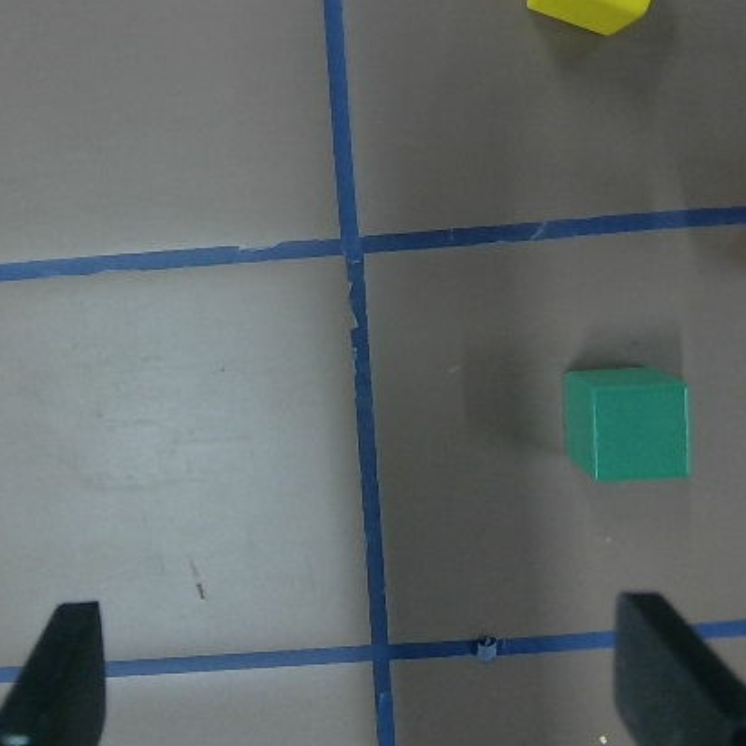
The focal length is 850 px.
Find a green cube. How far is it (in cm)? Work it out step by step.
Position in the image: (627, 415)
Edges: (565, 426), (686, 422)
Size in pixels = sqrt((686 - 565)^2 + (426 - 422)^2) = 121 px
Physical size ≈ 6.2 cm
Depth = focal length * physical size / size in pixels = 850 * 6.2 / 121 = 43.6 cm
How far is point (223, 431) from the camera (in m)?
0.489
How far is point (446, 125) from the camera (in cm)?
45.8
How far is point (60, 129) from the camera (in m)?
0.463
